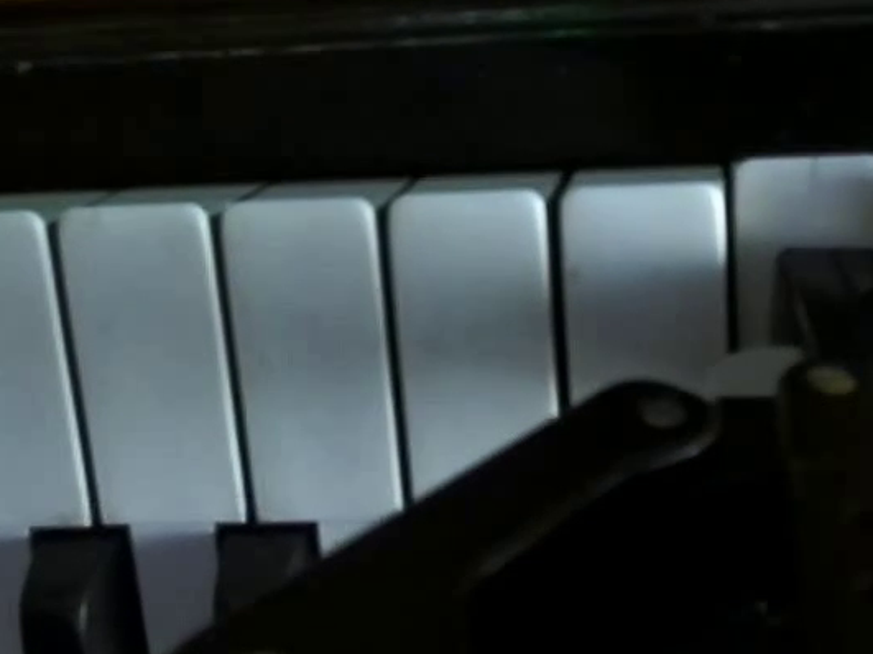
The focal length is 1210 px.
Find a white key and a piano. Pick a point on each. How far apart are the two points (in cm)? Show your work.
White key: at (469, 222), depth ≈ 16.5 cm
Piano: at (125, 271), depth ≈ 16.9 cm
Offset across the image ≈ 4.9 cm
Depth offset = 16.9 − 16.5 = 0.4 cm
Straight-line distance = √(offset across the image² + depth offset²) = √(4.9² + 0.4²) = 4.9 cm
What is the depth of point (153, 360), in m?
0.172
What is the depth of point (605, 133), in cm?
17.3
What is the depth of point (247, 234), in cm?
16.7
